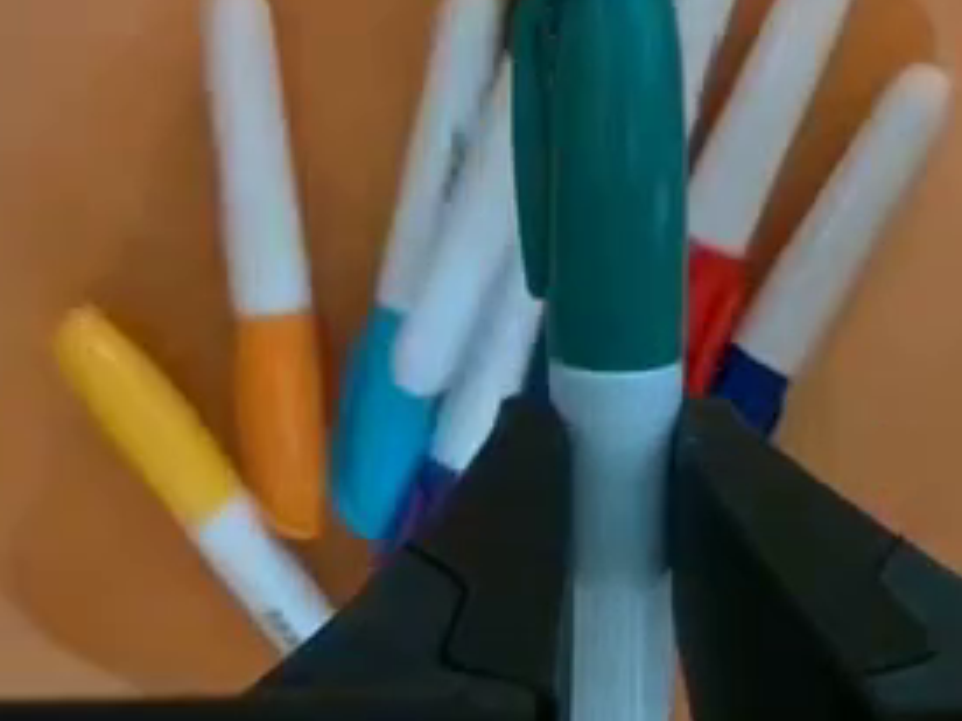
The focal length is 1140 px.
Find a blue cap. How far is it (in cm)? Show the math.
Location: (383, 428)
Edges: (341, 415), (429, 435)
Size in the image = √((429 − 341)² + (435 − 415)²) = 90 px
True size ≈ 1.4 cm
Distance = focal length × true size ÷ size in the image = 1140 × 1.4 ÷ 90 = 17.7 cm
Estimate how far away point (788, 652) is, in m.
0.07
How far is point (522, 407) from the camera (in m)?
0.10
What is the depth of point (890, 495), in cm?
19.4
